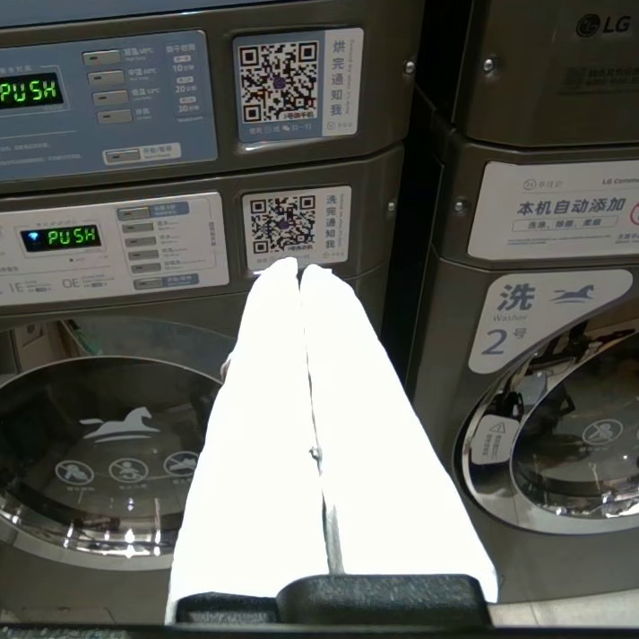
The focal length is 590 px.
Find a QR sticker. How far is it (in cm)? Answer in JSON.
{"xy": [278, 73], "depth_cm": 46.5}
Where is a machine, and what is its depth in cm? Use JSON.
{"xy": [608, 366], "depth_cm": 73.1}
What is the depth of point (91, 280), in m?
0.581
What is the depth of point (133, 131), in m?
0.480
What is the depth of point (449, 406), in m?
0.764
